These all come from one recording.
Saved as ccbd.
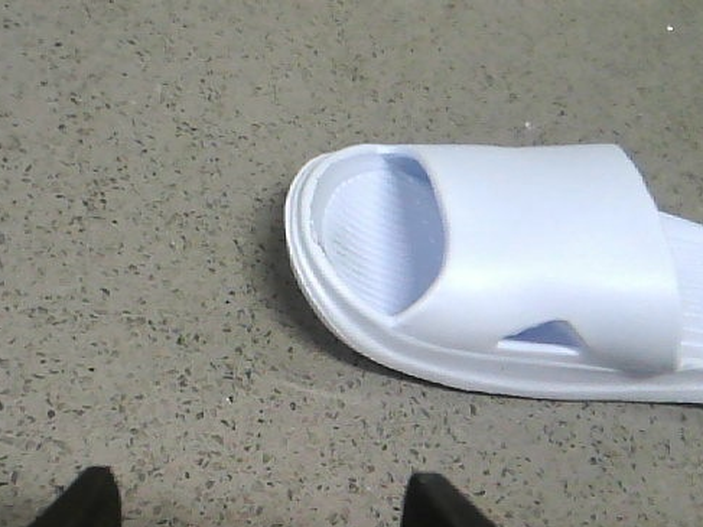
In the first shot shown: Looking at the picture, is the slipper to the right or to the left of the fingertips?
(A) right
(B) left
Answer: A
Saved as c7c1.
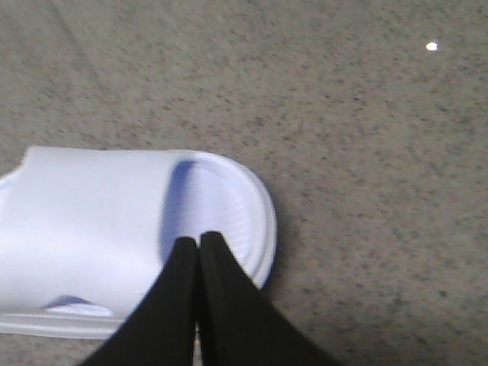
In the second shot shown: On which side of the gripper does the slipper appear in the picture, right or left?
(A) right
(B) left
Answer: B
